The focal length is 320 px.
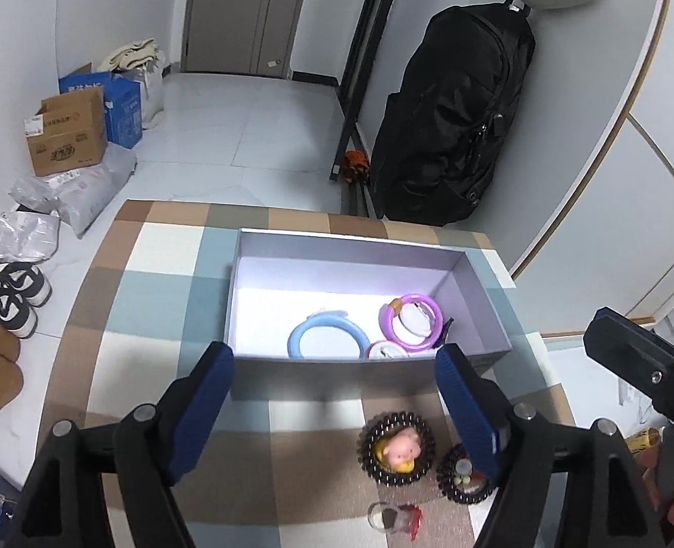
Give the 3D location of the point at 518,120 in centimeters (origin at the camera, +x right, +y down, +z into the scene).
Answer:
(30.9, -25.9, 42.6)

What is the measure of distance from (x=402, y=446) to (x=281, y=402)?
0.083 metres

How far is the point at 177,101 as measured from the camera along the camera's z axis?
4.747ft

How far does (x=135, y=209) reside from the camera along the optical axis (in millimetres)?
273

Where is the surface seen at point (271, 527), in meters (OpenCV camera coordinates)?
(-0.037, 0.145, 0.135)

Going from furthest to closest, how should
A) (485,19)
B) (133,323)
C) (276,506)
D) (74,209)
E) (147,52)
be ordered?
(147,52), (74,209), (485,19), (133,323), (276,506)

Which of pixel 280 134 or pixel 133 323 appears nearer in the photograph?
pixel 133 323

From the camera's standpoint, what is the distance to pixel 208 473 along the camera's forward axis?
0.148 meters

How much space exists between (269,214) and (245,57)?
2.273m

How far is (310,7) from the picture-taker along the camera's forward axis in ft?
5.366

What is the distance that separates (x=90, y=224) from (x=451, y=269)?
39.34 inches

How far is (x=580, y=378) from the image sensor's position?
2.632 ft

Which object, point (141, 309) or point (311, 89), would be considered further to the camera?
point (311, 89)

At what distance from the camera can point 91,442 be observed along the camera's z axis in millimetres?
53

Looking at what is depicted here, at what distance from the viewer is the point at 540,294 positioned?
541 mm

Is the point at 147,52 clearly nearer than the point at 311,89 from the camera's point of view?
Yes

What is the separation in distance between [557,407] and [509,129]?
0.449 meters

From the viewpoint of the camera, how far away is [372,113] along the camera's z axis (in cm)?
120.1

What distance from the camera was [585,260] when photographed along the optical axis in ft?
1.556

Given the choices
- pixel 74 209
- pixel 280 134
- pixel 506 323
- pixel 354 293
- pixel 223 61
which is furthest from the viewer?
pixel 223 61

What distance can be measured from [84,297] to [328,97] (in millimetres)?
2140

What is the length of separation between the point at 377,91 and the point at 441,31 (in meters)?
0.824

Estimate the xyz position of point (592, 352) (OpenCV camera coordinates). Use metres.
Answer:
(0.103, 0.032, 0.093)
